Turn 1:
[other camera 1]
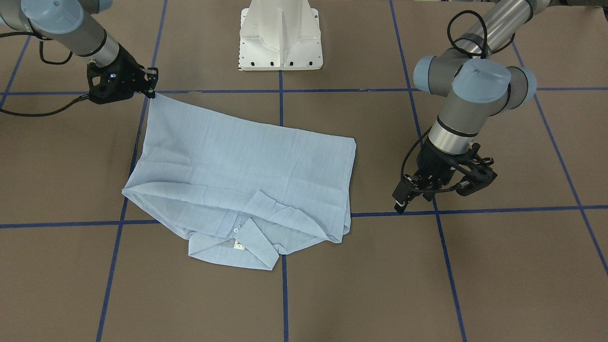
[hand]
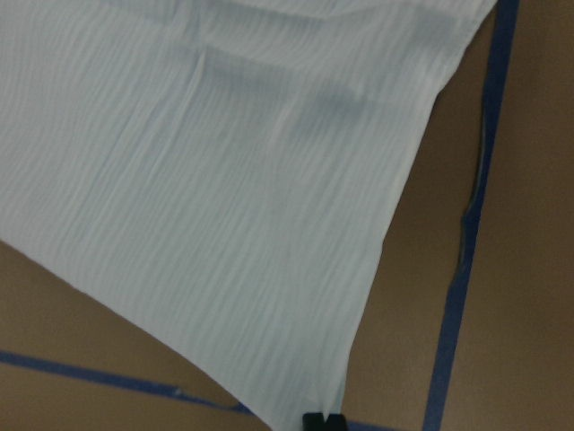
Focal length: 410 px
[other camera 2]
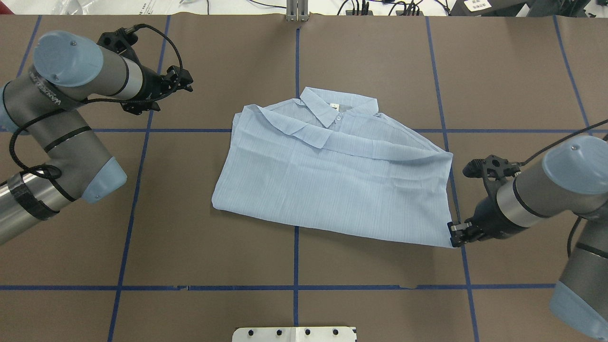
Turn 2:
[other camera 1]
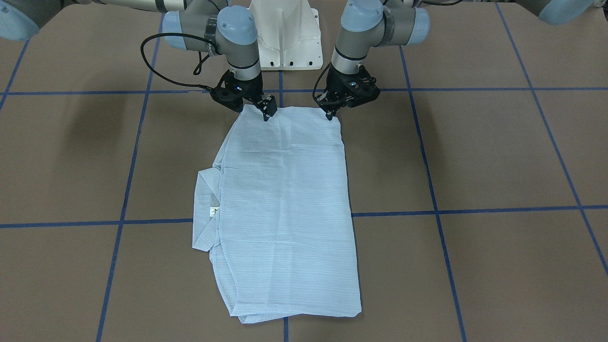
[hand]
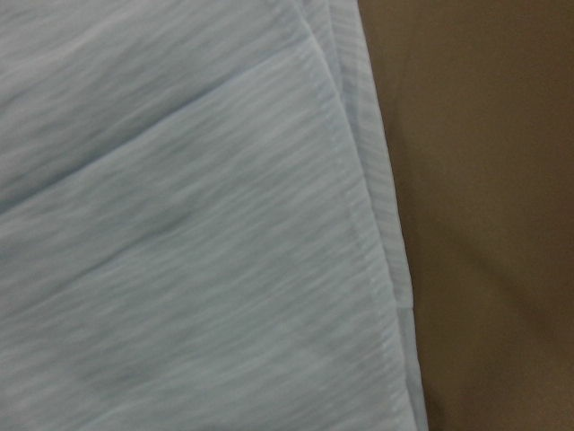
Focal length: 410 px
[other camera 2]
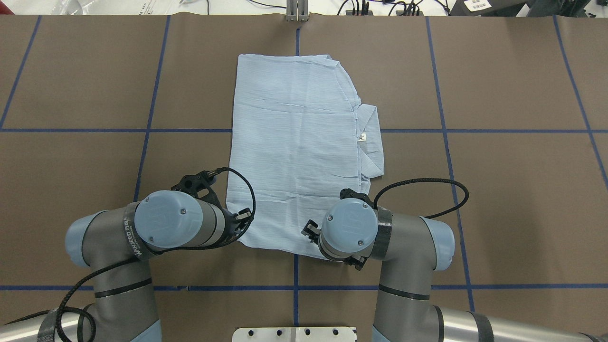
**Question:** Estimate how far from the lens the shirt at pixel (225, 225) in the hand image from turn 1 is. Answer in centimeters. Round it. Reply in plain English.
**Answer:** It's roughly 24 centimeters from the lens.

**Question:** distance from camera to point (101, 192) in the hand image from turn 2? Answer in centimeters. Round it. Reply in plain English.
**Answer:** 14 centimeters or so.

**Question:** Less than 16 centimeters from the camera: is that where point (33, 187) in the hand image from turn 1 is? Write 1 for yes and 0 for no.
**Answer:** 0

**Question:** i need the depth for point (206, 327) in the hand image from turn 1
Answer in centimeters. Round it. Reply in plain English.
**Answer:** Maybe 25 centimeters.

